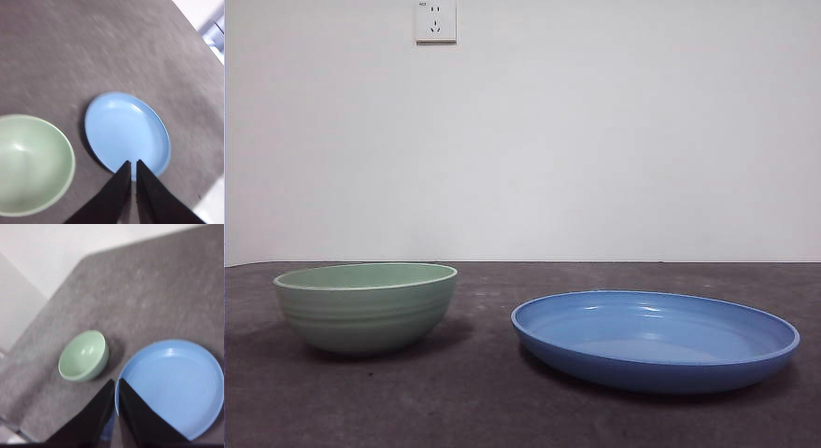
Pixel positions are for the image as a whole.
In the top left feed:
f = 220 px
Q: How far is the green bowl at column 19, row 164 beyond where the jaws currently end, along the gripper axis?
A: 18.2 cm
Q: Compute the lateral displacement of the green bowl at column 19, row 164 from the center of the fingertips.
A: 17.2 cm left
